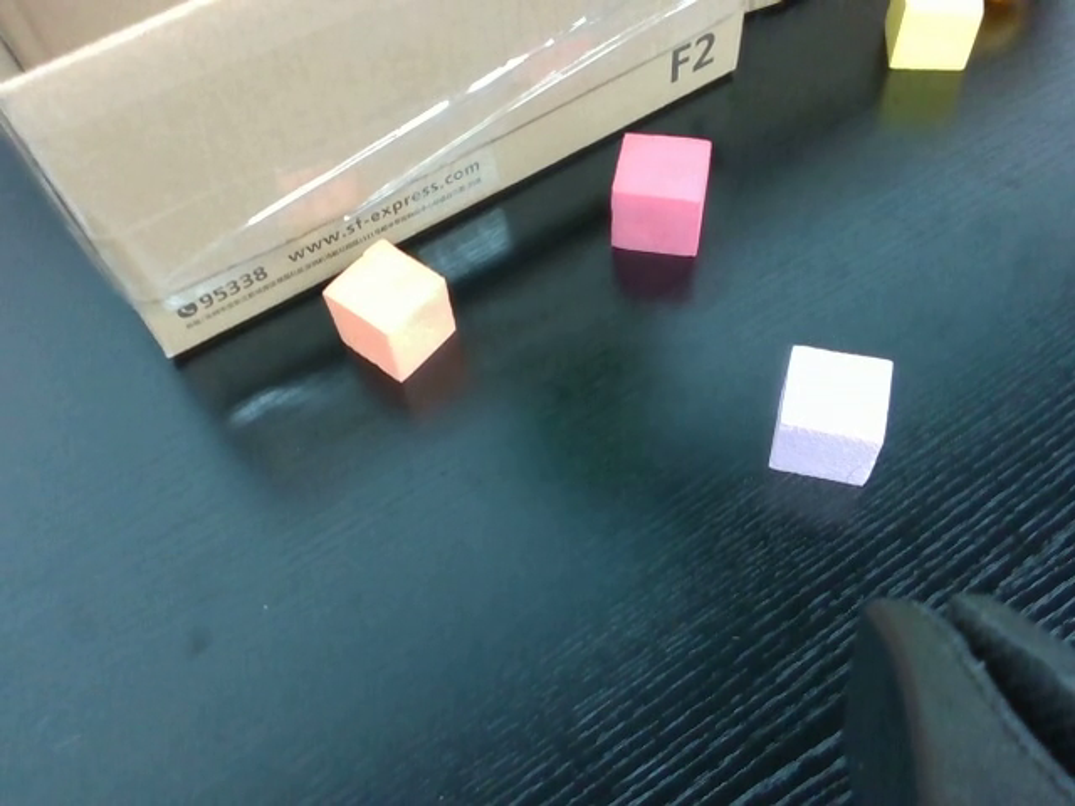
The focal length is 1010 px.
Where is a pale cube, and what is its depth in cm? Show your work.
Position in the image: (830, 413)
Edge pixels: (821, 478), (844, 352)
Apparent size = √((844 - 821)² + (478 - 352)²) = 128 px
True size ≈ 4.9 cm
Distance from the camera = focal length · true size / apparent size = 1010 · 4.9 / 128 = 38.7 cm
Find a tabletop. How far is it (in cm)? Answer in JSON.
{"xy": [504, 637], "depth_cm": 37.1}
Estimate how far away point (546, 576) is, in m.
0.382
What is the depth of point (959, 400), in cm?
40.8
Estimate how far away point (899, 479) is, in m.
0.392
